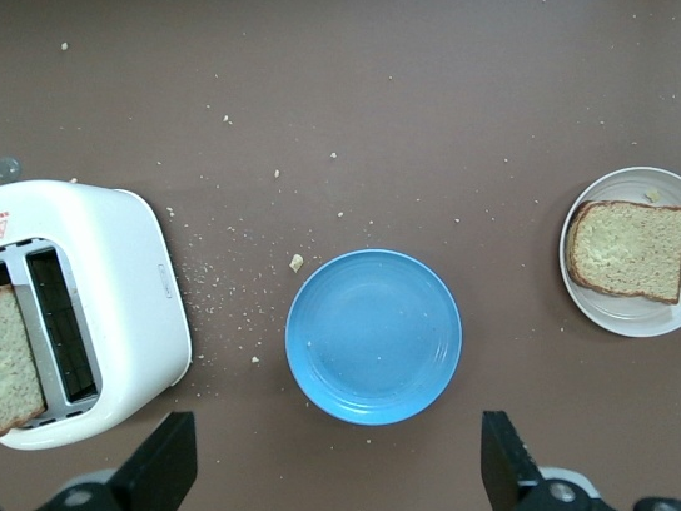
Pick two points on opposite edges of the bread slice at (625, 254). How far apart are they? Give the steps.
Physical span ≈ 10.7 cm
Opposite edges: (620, 295), (632, 203)
Apparent span = √((632 - 620)² + (295 - 203)²) = 93 px
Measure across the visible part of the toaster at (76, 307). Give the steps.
Physical span ≈ 21.2 cm
Opposite edges: (49, 180), (103, 430)
Apparent span = √((103 - 49)² + (430 - 180)²) = 256 px
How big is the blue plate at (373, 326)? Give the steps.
Physical span ≈ 19.8 cm
Opposite edges: (286, 336), (461, 336)
Apparent span = 461 - 286 = 175 px
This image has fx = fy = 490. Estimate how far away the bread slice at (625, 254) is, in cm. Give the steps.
Distance from the camera = focal length × physical span / apparent span = 490 × 10.7 / 93 = 56.4 cm
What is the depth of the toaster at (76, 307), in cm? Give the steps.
Distance from the camera = focal length × physical span / apparent span = 490 × 21.2 / 256 = 40.6 cm
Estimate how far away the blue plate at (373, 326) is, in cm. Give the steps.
Distance from the camera = focal length × physical span / apparent span = 490 × 19.8 / 175 = 55.4 cm
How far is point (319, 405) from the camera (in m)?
0.540
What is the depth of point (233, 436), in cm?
56.0
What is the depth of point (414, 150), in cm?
56.9
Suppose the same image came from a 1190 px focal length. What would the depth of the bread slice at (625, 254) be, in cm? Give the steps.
Distance from the camera = focal length × physical span / apparent span = 1190 × 10.7 / 93 = 136.9 cm
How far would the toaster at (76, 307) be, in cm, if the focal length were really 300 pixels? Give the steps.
Distance from the camera = focal length × physical span / apparent span = 300 × 21.2 / 256 = 24.8 cm
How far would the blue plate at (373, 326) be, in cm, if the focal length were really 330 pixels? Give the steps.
Distance from the camera = focal length × physical span / apparent span = 330 × 19.8 / 175 = 37.3 cm
